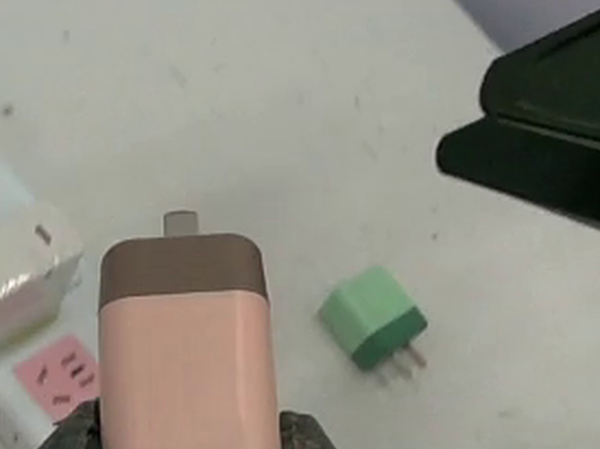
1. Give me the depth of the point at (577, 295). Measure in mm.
Its depth is about 577 mm.
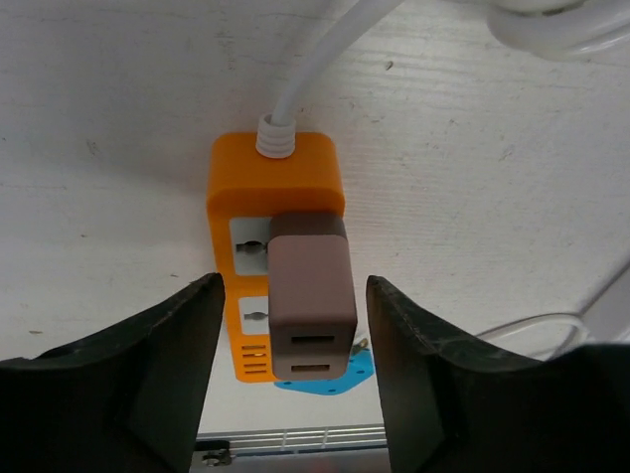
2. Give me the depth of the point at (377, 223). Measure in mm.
Its depth is about 192 mm.
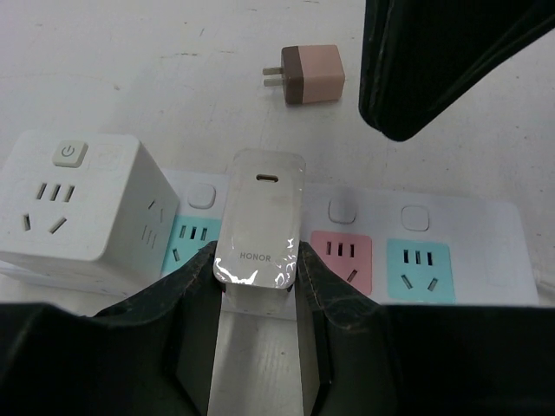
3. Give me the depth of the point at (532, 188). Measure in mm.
Its depth is about 230 mm.
